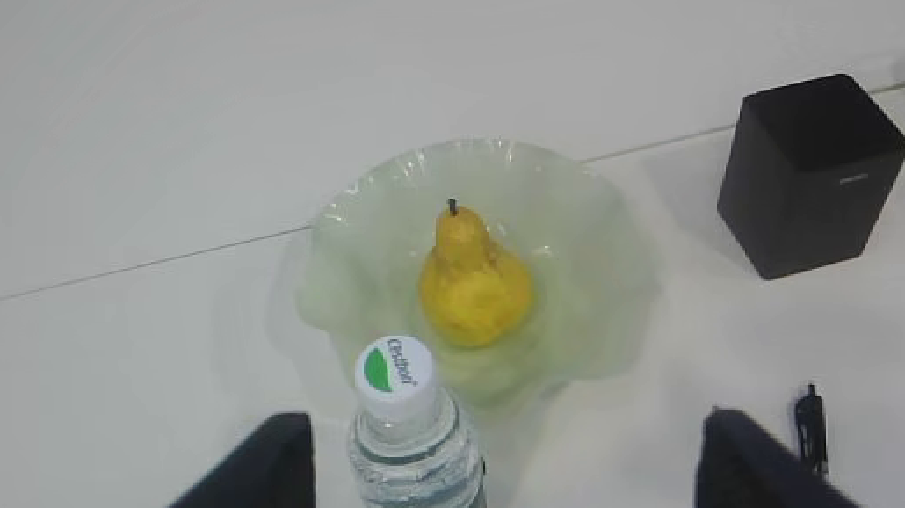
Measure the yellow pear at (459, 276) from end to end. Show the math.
Actual size ≈ 6.8 cm
Edge pixels: (432, 248), (510, 329)
Size in the image = √((510 - 432)² + (329 - 248)²) = 112 px
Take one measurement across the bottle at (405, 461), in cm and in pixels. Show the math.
Actual size ≈ 5.4 cm
Edge pixels: (357, 478), (475, 438)
Size in the image = √((475 - 357)² + (478 - 438)²) = 125 px
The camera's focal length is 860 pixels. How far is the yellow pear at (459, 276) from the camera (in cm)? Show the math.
Distance from the camera = focal length × actual size / size in the image = 860 × 6.8 / 112 = 52.2 cm
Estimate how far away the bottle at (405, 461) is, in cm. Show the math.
Distance from the camera = focal length × actual size / size in the image = 860 × 5.4 / 125 = 37.2 cm
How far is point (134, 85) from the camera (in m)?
0.742
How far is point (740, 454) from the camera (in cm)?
10.3
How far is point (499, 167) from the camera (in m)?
0.600
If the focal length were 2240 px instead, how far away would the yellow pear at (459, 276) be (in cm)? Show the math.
Distance from the camera = focal length × actual size / size in the image = 2240 × 6.8 / 112 = 136.0 cm
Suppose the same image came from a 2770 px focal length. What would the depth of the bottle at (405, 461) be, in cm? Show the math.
Distance from the camera = focal length × actual size / size in the image = 2770 × 5.4 / 125 = 119.7 cm
